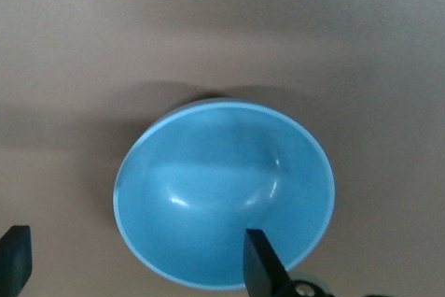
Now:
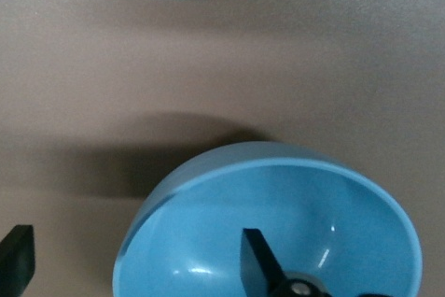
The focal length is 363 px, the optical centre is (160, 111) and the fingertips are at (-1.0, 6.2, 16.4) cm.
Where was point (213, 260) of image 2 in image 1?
[188, 195]
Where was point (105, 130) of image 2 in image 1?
[110, 96]
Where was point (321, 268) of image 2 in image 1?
[271, 198]
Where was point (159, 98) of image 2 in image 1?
[150, 69]
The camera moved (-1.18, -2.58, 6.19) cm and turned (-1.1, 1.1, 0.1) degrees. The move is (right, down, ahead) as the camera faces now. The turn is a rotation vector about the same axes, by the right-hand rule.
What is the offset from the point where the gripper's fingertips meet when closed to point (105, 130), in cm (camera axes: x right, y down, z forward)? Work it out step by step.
In image 1: (110, 96)
Lens distortion: small
Without the rotation = (110, 96) rotated by (1.1, -1.1, -0.1) degrees = (103, 89)
Disparity in y = 89 - 130 = -41 px
Pixels from centre = 89 - 111 = -22 px
Depth = (focal length * move down - pixels from centre * move ahead) / disparity = (363 * (-2.58) - (-22) * 6.19) / (-41) = (-936.54 - (-136.18)) / (-41) = -800.36 / (-41) = 19.5 cm
Right of the camera = (x - centre x) * depth / focal length = (105 - 160) * 19.5 / 363 = -3.0 cm
Down from the camera = (y - centre y) * depth / focal length = (130 - 111) * 19.5 / 363 = 1.0 cm
From the fingertips = (right, down, depth) - fingertips = (-3.0, 1.0, 19.5) - (-1.0, 6.2, 16.4) = (-2.0, -5.2, 3.1) cm
Would the fingertips close on that exact spot? no
